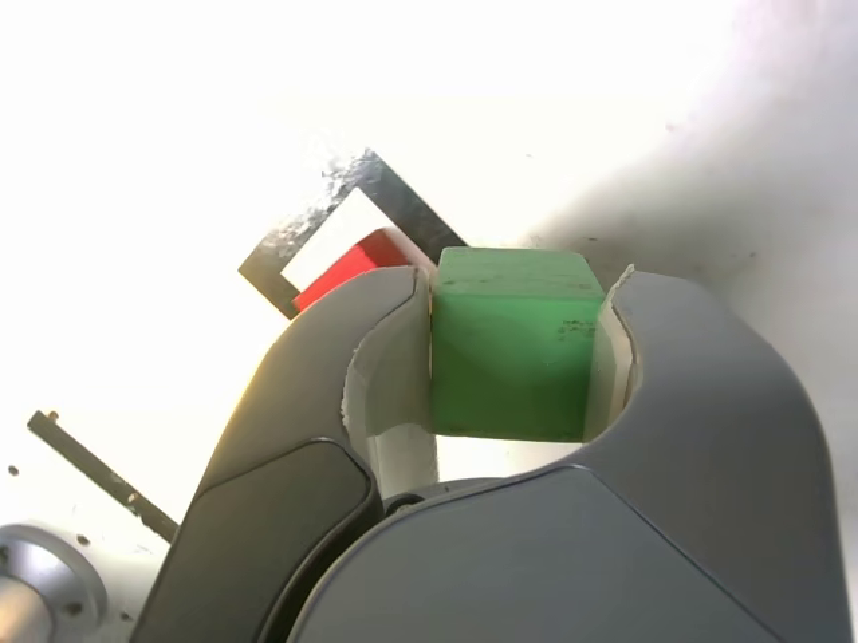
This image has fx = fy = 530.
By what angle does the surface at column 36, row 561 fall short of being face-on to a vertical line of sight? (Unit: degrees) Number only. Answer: 31
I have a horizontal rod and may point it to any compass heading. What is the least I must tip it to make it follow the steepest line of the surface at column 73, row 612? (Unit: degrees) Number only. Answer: 29
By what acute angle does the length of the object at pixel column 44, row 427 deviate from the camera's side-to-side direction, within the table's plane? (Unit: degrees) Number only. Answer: 43
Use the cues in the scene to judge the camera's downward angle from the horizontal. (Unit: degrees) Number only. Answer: 68
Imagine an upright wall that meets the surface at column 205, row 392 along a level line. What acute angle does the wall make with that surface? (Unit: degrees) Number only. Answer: 90
